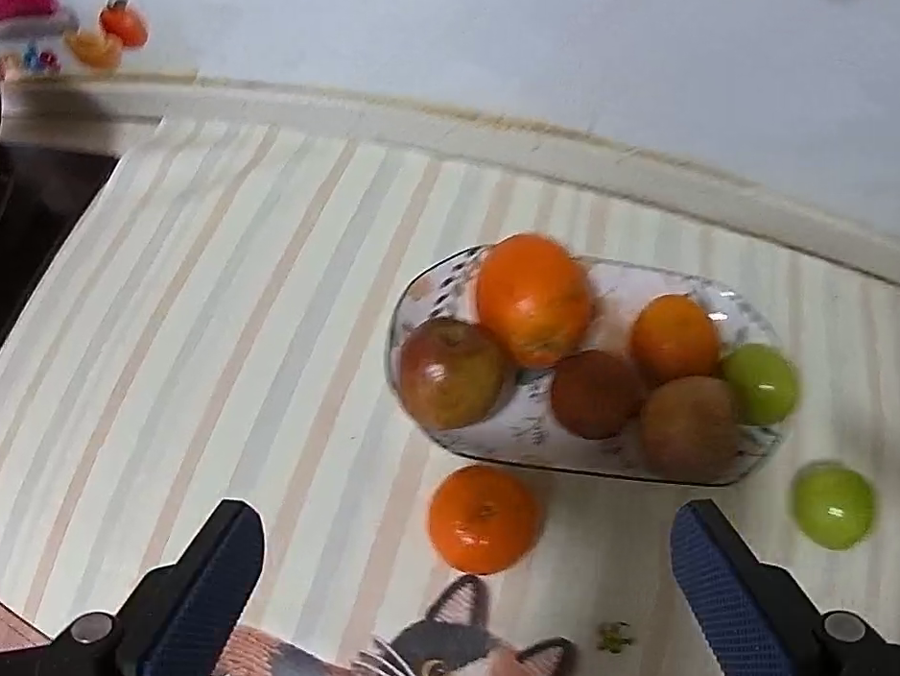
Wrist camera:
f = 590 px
Up or down: where is the oval dish at [406, 305] in the image relative to the loose orange at [483, 519]? Return JSON.
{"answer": "up"}
From what you can see, is the loose orange at [483, 519] too wide to fit between fingers opened to 5 cm? Return JSON.
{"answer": true}
